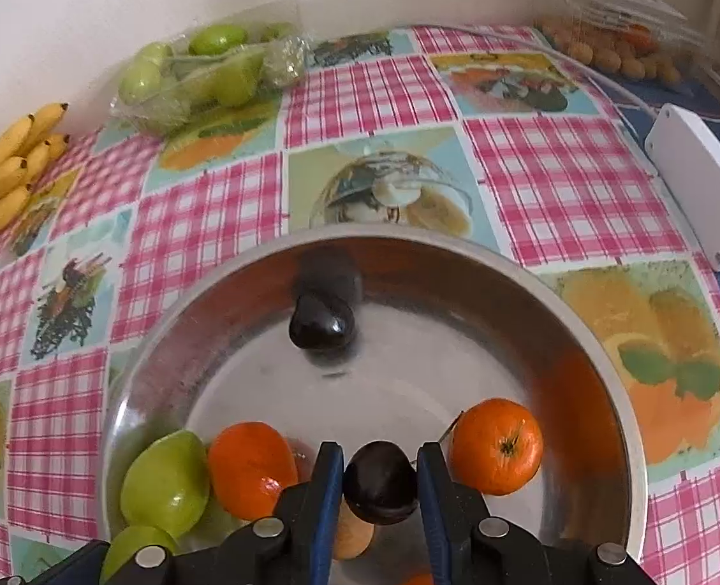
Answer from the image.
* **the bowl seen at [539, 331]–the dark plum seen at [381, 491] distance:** 8.9 centimeters
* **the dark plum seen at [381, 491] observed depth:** 10.9 centimeters
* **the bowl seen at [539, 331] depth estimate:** 14.7 centimeters
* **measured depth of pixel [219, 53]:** 28.6 centimeters
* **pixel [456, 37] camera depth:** 32.1 centimeters
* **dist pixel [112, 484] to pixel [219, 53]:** 33.4 centimeters
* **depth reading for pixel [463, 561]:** 6.3 centimeters
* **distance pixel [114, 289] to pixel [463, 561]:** 26.1 centimeters
